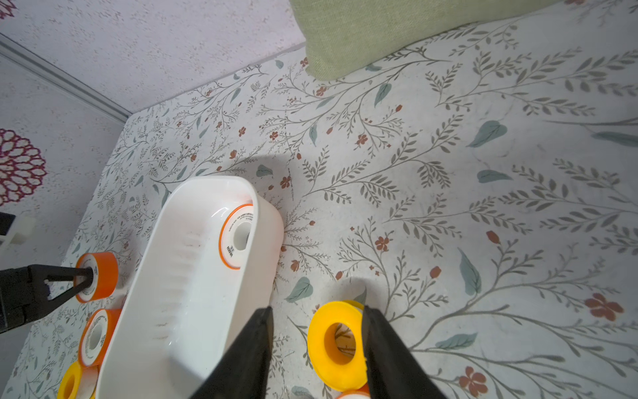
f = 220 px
Depth of the spot at pixel 96,214 from the viewer in m? No need to be exact. Tell me briefly.
The range from the camera to the spot at pixel 96,214 is 0.54m.
I'm wondering how far the spot at pixel 392,163 is from the spot at pixel 125,180. [m] No need to be exact. Tell me briefly.
The 3D distance between the spot at pixel 125,180 and the spot at pixel 392,163 comes to 0.60m.
Find a yellow roll. Give the pixel, then the depth in m.
321,331, 0.19m
